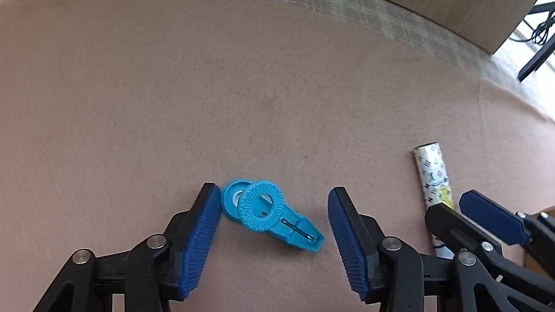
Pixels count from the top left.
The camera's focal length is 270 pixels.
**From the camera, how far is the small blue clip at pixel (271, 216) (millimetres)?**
104 millimetres

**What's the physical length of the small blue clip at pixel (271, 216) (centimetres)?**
4.7 centimetres

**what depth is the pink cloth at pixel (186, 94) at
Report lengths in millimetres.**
139 millimetres

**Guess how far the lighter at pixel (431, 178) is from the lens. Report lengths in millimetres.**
145 millimetres

